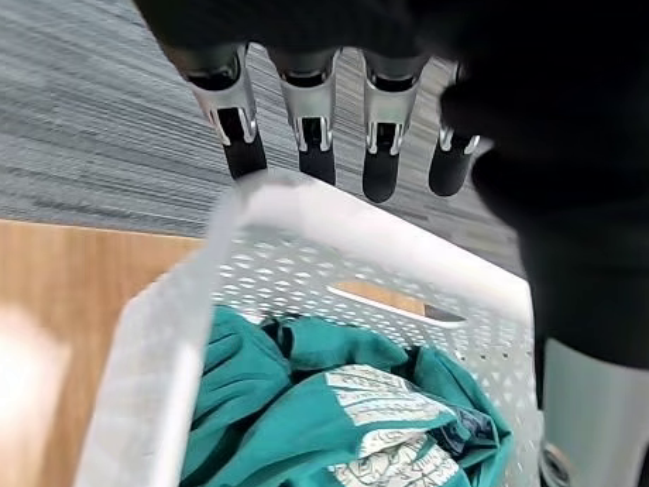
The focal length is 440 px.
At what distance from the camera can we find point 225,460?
0.23 m

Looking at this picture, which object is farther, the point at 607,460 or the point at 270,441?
the point at 270,441

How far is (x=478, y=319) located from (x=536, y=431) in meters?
0.10

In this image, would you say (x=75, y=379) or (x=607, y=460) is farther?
(x=75, y=379)

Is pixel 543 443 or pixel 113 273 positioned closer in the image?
pixel 543 443

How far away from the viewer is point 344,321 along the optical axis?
29.3 cm

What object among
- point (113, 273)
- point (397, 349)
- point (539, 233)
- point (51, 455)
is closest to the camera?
point (539, 233)

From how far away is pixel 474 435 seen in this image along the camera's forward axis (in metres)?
0.27

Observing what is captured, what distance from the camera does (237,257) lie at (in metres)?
0.21

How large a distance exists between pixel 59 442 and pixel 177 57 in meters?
0.18

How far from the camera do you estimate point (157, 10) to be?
8.3 cm

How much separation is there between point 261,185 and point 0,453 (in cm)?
16.2

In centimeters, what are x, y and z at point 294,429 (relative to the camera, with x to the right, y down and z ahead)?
(-1.6, 9.8, 22.5)

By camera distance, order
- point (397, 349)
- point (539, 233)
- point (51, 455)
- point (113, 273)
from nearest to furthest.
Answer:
point (539, 233) → point (51, 455) → point (113, 273) → point (397, 349)

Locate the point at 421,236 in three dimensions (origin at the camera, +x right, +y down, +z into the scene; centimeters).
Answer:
(4.4, -0.3, 19.3)

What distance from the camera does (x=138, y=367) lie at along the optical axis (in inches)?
7.06

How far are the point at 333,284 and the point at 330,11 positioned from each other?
0.17 metres

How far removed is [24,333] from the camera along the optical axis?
208 millimetres

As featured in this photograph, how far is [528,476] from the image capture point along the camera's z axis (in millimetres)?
278

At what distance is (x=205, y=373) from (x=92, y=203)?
1.665ft

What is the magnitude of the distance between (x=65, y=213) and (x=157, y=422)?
0.59m

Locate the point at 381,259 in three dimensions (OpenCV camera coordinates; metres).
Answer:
(0.025, 0.007, 0.185)

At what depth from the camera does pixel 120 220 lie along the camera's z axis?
69.1 cm
